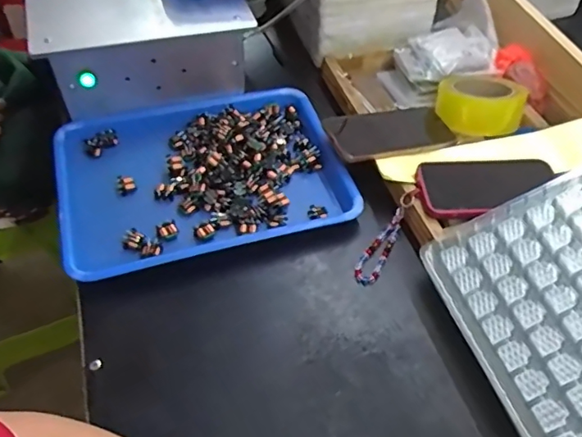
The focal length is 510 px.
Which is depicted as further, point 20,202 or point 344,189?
point 20,202

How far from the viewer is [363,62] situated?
2.589 ft

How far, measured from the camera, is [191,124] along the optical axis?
689 millimetres

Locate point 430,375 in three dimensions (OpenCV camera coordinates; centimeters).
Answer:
(13.7, 15.5, 49.7)

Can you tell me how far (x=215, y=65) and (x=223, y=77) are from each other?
0.021 metres

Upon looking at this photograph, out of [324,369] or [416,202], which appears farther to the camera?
[416,202]

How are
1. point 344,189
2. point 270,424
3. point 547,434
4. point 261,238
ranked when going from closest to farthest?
point 547,434 < point 270,424 < point 261,238 < point 344,189

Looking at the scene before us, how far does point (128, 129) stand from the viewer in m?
0.687

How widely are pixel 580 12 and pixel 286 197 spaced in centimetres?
70.1

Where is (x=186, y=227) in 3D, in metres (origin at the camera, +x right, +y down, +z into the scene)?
(-0.119, 0.011, 0.592)

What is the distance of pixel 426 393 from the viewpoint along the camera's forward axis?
0.486m

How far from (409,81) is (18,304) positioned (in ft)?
3.835

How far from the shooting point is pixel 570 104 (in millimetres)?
686

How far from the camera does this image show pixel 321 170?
67.1cm

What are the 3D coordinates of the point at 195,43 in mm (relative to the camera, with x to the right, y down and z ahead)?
(-117, -216, 642)

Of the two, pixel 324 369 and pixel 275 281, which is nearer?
pixel 324 369

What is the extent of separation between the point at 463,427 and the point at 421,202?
0.809 feet

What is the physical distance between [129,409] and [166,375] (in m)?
0.043

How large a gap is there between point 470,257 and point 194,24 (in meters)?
0.428

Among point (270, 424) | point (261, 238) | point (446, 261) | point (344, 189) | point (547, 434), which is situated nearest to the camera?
point (547, 434)

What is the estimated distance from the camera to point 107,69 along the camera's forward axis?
2.083 feet

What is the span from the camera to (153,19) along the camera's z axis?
0.641m

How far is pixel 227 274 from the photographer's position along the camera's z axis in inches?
22.25
